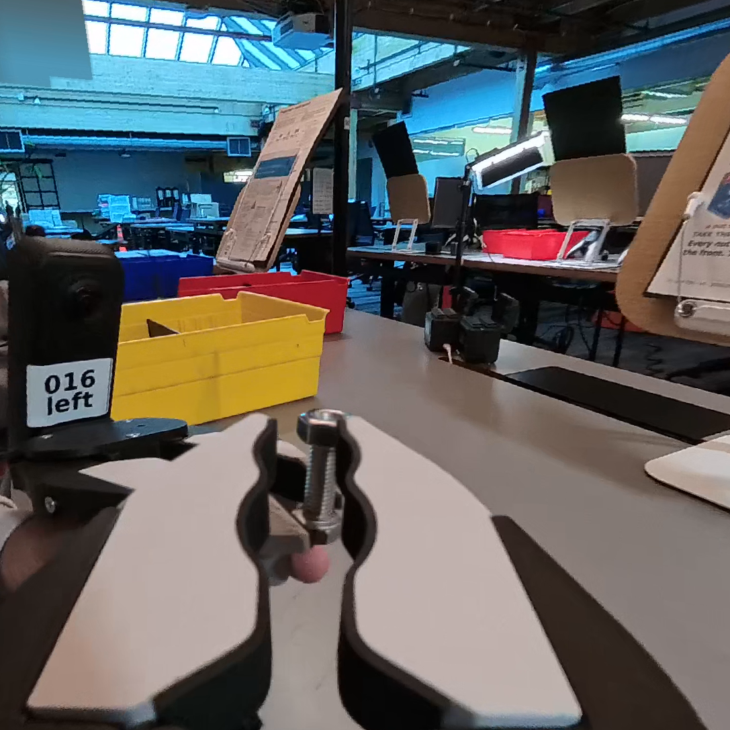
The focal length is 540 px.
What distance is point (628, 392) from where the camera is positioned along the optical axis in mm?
698

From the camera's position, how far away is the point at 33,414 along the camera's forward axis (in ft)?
0.745

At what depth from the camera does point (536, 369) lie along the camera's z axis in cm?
79.8

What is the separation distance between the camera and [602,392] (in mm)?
697

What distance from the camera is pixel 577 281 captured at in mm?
2236

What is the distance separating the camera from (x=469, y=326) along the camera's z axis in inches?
32.37

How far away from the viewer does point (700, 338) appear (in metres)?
0.429

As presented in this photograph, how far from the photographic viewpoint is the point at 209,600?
7.2 centimetres

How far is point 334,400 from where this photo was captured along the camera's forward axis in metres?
0.653
